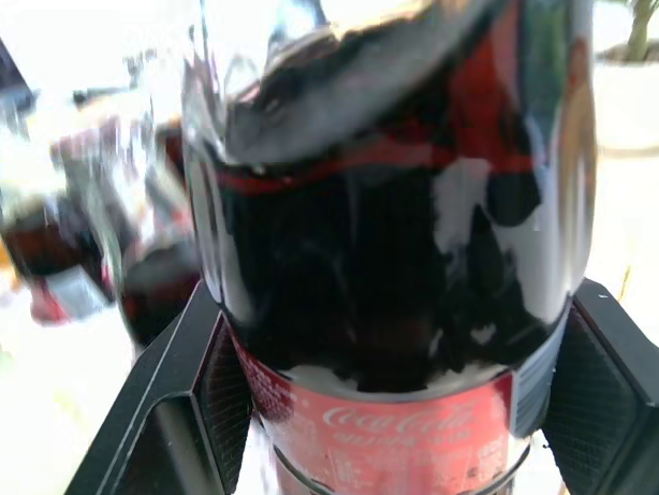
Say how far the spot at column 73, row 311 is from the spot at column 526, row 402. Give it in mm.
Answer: ~187 mm
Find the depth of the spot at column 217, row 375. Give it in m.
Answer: ~0.062 m
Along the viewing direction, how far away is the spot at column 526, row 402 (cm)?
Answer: ~6.2 cm
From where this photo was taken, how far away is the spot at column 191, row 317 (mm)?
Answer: ~69 mm
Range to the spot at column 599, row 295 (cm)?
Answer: ~7.0 cm
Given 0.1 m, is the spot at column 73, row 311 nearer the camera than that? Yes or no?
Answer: No
